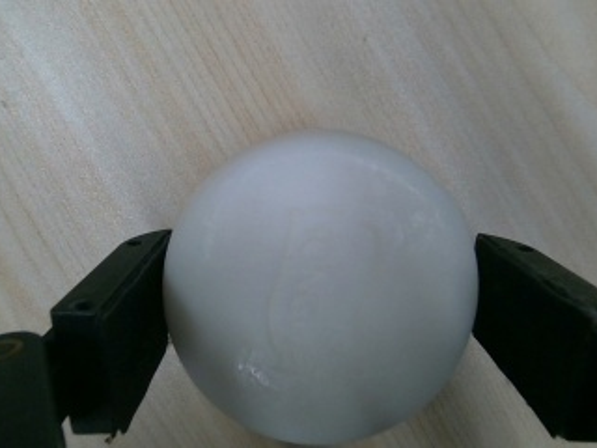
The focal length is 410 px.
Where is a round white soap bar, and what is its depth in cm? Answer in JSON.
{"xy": [321, 267], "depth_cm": 7.0}
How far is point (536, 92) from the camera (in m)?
0.112
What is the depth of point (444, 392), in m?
0.120
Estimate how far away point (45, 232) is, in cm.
11.0
